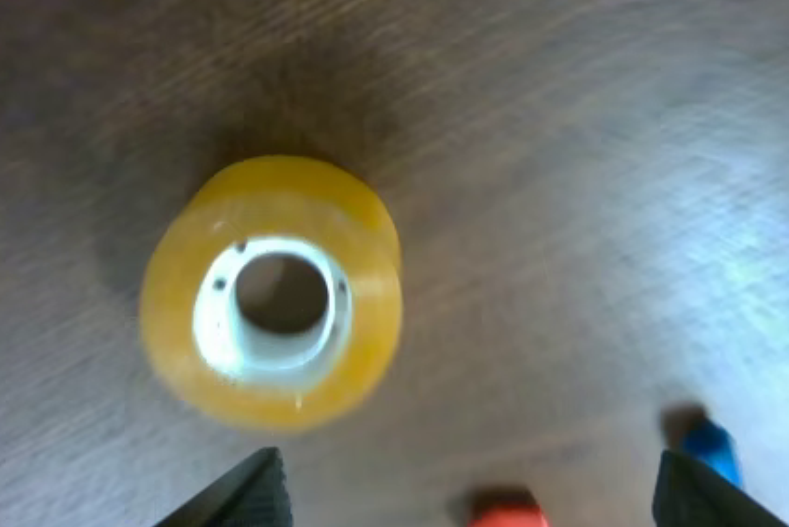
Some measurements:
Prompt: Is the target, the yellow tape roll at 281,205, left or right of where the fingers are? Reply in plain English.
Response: Pretty sure it's left.

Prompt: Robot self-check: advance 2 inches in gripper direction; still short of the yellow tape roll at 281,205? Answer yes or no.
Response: No.

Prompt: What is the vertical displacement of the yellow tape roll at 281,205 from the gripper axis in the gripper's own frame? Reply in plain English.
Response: Estimate: 1.4 inches up.

